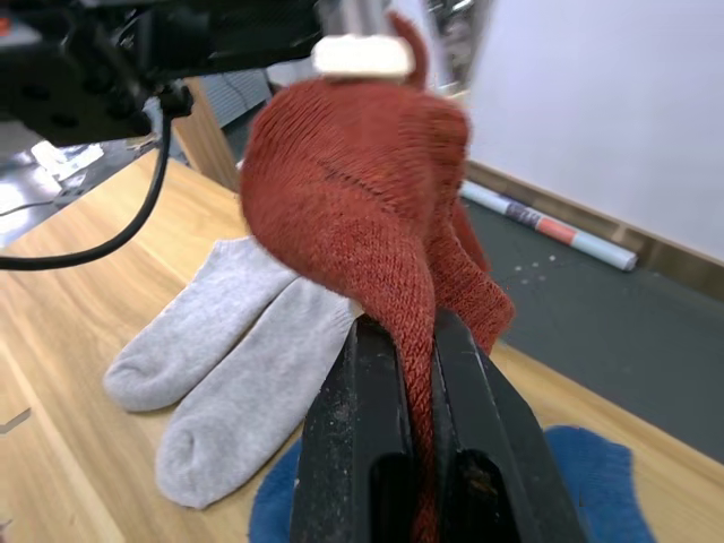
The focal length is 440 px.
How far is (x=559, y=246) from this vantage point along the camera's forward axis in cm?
115.1

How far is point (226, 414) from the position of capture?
28.9 cm

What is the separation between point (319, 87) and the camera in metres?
0.114

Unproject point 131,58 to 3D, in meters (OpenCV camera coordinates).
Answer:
(-0.070, -0.064, 0.131)

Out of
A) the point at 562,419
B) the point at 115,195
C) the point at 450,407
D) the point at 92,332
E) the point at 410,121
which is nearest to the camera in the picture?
the point at 450,407

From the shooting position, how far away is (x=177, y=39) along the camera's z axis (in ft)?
0.468

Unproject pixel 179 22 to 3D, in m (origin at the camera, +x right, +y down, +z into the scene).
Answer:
(-0.059, -0.080, 0.139)

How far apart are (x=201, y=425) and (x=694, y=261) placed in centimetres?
108.6

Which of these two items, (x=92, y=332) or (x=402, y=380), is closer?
(x=402, y=380)

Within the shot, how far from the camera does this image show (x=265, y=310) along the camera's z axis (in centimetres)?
34.1

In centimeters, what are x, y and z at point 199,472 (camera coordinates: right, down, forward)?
(-10.0, 12.3, 26.6)

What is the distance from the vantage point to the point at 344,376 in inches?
2.71

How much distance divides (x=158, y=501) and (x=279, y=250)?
0.820 feet

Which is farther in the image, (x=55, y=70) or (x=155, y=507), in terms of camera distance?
(x=155, y=507)

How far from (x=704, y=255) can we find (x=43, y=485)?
46.07 inches

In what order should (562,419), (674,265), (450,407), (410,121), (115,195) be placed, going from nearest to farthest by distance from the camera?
(450,407) < (410,121) < (562,419) < (115,195) < (674,265)

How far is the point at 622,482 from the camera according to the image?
0.716ft

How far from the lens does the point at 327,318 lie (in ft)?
1.072

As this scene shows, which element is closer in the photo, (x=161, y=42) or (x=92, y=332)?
(x=161, y=42)

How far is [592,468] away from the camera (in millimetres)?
224

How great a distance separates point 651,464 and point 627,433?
1.7 cm

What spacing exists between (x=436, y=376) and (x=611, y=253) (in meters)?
1.163

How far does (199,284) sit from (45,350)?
140 mm
